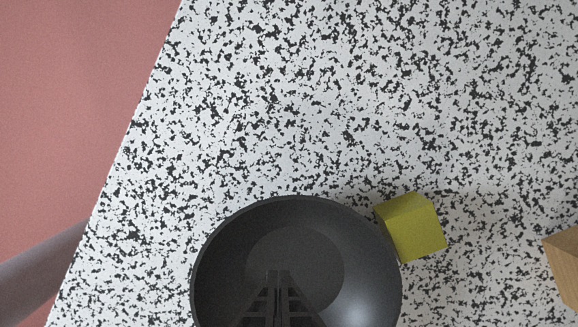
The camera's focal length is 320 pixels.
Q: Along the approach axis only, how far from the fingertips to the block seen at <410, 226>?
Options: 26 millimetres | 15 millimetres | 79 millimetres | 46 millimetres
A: 46 millimetres
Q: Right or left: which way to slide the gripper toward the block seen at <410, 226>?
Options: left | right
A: right
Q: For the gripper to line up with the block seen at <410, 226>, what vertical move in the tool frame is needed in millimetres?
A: 12 millimetres up
